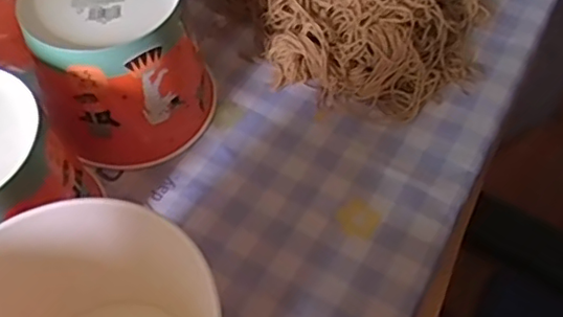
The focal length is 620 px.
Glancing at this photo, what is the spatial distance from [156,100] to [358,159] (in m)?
0.186

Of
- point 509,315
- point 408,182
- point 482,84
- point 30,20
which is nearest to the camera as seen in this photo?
point 30,20

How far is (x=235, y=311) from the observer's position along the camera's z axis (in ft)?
1.559

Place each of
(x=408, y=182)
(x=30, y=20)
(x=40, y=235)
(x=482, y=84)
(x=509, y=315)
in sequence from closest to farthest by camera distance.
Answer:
(x=40, y=235) → (x=30, y=20) → (x=408, y=182) → (x=482, y=84) → (x=509, y=315)

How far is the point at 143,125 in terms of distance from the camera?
1.707 ft

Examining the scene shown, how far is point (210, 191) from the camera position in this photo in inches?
21.20

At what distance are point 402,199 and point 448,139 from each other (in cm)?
8.2

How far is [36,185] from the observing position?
40.8 cm

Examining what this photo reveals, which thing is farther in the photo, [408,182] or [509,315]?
[509,315]

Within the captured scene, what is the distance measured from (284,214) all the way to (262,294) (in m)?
0.072

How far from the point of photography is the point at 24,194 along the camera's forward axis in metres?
0.402

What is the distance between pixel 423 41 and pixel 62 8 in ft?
1.071

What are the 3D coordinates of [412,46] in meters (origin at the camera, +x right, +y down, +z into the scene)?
(0.121, -0.103, 0.564)

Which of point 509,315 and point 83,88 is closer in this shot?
point 83,88

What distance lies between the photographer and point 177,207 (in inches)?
20.88

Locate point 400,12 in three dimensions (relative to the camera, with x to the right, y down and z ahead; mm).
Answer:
(112, -139, 579)

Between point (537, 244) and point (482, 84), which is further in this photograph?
point (537, 244)

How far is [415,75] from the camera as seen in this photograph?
22.61 inches

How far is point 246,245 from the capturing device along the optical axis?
509 mm

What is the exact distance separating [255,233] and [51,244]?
0.576 feet

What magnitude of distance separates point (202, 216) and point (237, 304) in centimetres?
8.5

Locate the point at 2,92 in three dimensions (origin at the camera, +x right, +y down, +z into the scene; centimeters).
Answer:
(-19.9, -4.7, 43.2)

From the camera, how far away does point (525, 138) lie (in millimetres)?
1013
